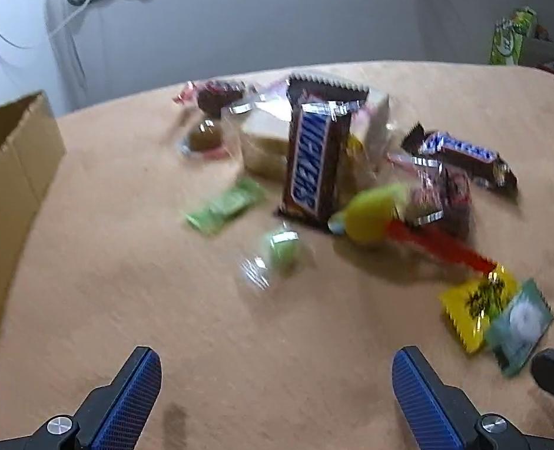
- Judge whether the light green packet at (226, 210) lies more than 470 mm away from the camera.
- No.
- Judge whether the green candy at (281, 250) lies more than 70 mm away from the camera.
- Yes.
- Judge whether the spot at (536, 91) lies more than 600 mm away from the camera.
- No.
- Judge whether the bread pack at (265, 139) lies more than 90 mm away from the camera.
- Yes.
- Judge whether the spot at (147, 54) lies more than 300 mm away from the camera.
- Yes.
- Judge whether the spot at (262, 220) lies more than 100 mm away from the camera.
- Yes.
